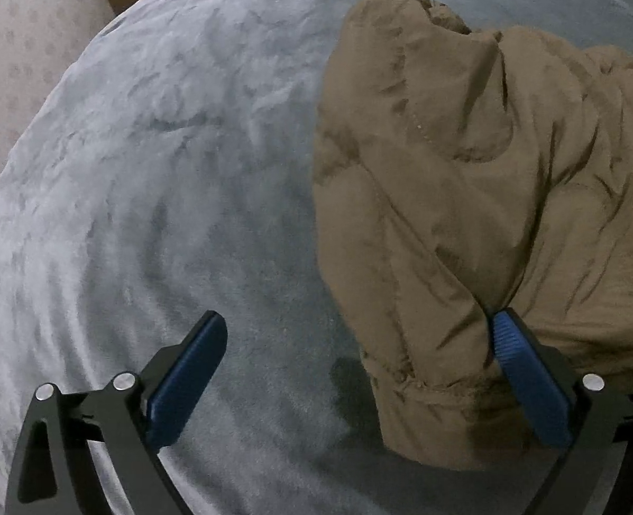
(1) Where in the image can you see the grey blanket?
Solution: column 143, row 161
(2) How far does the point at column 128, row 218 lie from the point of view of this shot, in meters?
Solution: 0.219 m
